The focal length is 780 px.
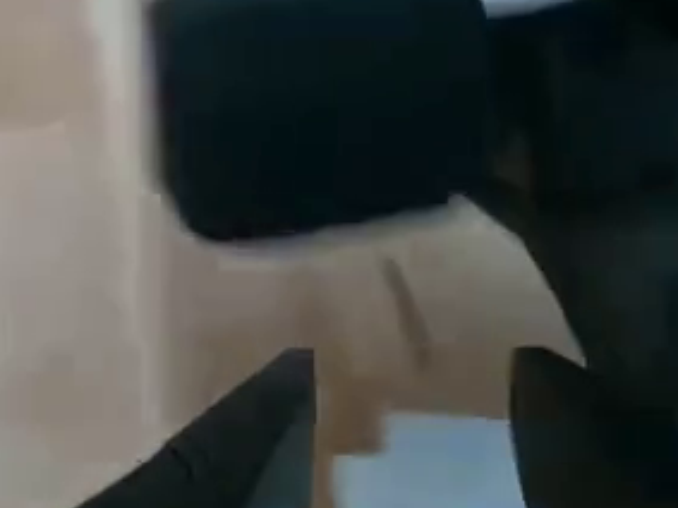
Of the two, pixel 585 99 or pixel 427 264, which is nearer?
pixel 585 99

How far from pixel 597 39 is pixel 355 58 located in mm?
40

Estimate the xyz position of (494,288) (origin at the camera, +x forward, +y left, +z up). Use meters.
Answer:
(0.172, -0.034, -0.008)

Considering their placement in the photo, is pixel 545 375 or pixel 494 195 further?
pixel 494 195

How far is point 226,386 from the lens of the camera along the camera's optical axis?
0.152 m

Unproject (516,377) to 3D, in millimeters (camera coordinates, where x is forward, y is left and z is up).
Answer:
(102, -23, -16)

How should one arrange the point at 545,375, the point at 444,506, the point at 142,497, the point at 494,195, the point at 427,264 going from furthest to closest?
the point at 427,264 > the point at 444,506 > the point at 494,195 > the point at 545,375 > the point at 142,497

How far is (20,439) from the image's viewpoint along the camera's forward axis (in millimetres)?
142

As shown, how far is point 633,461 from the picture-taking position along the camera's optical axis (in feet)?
0.235

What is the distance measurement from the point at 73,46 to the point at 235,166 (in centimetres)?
12.7

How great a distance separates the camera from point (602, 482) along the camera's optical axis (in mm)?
77

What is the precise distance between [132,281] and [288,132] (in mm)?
81

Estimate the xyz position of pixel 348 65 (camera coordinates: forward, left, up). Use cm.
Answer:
(9.4, -0.1, 2.3)

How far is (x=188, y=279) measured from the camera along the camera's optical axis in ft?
0.543

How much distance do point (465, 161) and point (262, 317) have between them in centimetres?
7.3

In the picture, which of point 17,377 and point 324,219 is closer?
point 324,219

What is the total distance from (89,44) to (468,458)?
0.140 m

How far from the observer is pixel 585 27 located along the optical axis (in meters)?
0.111

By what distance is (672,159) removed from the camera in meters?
0.120

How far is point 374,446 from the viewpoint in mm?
149

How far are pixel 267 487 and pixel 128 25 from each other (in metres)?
0.169

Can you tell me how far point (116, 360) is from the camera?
0.153 metres

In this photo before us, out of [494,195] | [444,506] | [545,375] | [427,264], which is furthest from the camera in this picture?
[427,264]
